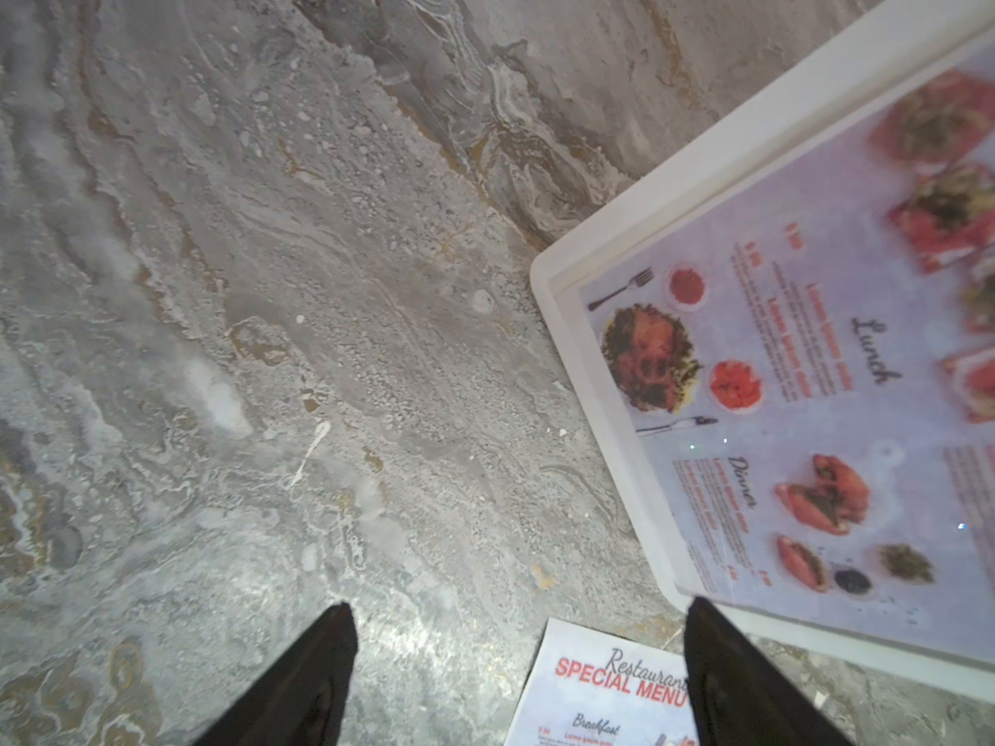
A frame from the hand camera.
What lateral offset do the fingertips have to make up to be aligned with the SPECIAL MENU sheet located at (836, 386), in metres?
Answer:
Probably 0.094 metres to the right.
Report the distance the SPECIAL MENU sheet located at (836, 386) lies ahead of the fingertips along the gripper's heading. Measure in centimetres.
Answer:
4.8 centimetres in the pointing direction.
